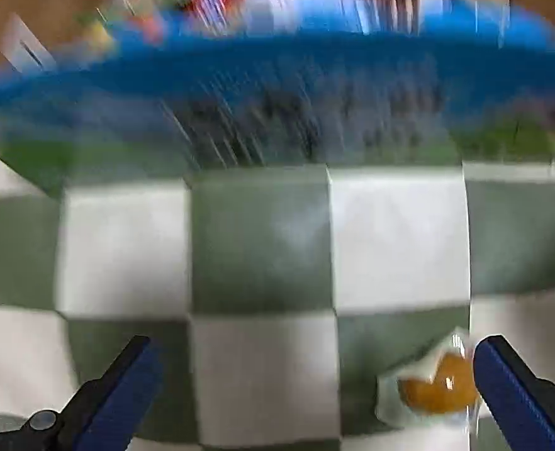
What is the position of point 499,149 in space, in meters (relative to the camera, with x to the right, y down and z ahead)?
(0.122, -0.043, 0.186)

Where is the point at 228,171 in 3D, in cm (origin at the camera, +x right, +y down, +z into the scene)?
(-2.8, -3.0, 21.3)

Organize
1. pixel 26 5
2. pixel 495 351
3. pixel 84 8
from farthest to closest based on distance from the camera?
pixel 84 8 → pixel 26 5 → pixel 495 351

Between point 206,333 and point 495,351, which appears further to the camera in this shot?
point 206,333

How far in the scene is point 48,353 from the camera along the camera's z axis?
200 millimetres

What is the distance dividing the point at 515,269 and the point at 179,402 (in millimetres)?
213

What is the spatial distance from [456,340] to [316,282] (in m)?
0.087

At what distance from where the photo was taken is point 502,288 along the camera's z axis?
19.8 cm

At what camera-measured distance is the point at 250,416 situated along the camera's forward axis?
19.8 centimetres

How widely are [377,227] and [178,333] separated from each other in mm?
125

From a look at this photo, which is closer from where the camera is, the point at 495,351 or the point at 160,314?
the point at 495,351

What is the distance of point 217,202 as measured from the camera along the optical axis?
21.2cm

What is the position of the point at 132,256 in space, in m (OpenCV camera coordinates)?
(-0.083, 0.017, 0.210)

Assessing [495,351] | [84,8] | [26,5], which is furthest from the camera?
[84,8]

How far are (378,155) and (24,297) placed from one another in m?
0.230

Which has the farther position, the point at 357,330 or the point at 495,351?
the point at 357,330

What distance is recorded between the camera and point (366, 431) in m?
0.195

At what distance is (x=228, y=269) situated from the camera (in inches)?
8.18

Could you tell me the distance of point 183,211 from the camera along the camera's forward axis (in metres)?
0.212

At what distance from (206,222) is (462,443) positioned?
20.3 centimetres

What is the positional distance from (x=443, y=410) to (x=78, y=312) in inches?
8.52

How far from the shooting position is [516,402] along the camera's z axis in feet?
0.239

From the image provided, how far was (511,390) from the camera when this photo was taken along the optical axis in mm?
76
